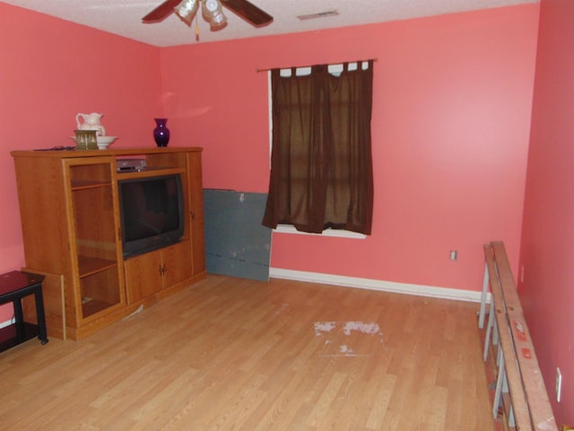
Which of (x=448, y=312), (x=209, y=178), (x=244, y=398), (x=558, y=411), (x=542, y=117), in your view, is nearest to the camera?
(x=558, y=411)

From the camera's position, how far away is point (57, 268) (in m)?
3.29

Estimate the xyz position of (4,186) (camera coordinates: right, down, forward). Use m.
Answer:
(-2.20, -0.23, 3.35)

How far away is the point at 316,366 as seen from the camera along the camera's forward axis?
2.93m

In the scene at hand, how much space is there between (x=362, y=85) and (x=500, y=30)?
1198mm

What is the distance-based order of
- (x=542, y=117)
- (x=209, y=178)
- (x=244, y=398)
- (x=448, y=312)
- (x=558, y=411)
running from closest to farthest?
1. (x=558, y=411)
2. (x=244, y=398)
3. (x=542, y=117)
4. (x=448, y=312)
5. (x=209, y=178)

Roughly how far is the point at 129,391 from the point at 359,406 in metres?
1.41

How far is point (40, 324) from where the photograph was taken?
3.23 meters

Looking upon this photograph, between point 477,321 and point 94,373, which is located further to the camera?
point 477,321

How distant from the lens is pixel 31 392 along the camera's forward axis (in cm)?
264

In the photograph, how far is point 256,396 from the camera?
2.61 m

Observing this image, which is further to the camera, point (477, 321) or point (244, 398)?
point (477, 321)

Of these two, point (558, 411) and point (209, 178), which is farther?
point (209, 178)

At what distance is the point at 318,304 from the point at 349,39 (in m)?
2.53

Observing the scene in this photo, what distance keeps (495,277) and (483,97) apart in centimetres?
168

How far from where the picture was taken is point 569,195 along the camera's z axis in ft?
7.01

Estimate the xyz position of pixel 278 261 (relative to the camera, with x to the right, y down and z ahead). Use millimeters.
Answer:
(-95, 516, 4793)

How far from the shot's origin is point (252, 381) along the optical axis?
9.07ft

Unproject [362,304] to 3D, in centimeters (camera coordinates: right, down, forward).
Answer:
(71, 83, 399)

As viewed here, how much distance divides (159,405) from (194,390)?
0.23 meters

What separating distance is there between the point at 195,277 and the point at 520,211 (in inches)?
126

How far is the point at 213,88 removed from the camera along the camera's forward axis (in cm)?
474

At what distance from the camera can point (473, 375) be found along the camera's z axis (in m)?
2.78
